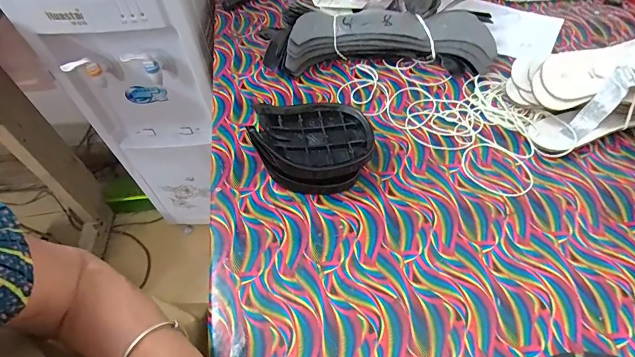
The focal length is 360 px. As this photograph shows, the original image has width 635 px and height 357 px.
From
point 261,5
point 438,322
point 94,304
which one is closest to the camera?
point 94,304

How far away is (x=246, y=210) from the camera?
15.84 inches

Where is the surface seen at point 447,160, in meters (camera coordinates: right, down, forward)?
(0.158, -0.022, 0.439)

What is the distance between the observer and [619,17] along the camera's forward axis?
2.047ft

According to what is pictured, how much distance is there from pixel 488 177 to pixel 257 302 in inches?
11.62

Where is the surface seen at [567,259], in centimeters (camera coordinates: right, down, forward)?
(25.3, 8.2, 36.6)

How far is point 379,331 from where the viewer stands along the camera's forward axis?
327mm

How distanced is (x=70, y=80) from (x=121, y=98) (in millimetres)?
95

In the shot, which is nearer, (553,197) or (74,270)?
(74,270)

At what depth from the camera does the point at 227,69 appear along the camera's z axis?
546mm

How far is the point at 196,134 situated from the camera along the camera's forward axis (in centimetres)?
85.5

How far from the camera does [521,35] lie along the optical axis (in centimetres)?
58.6

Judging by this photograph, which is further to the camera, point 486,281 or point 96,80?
point 96,80

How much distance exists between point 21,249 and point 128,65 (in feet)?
1.627

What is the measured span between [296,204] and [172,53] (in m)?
0.446

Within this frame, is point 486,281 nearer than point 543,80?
Yes

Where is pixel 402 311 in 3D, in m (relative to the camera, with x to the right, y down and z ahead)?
(0.079, 0.124, 0.337)

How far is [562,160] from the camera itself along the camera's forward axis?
1.432 ft

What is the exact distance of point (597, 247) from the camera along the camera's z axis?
0.371 metres

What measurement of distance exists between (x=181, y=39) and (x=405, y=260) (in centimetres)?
55.1

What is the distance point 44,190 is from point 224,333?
4.128ft

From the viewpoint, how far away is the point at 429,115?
19.07 inches

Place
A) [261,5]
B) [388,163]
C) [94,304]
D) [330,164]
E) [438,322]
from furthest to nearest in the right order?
[261,5]
[388,163]
[330,164]
[438,322]
[94,304]
